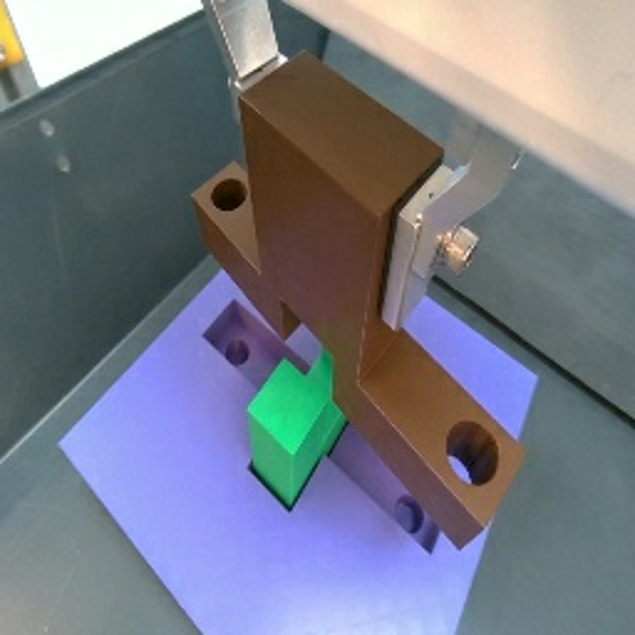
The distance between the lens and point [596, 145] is 0.06m.
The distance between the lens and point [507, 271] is 0.36m.
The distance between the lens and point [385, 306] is 0.13m.
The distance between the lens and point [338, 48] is 0.42m.
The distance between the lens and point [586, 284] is 0.33m.
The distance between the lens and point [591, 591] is 0.27m.
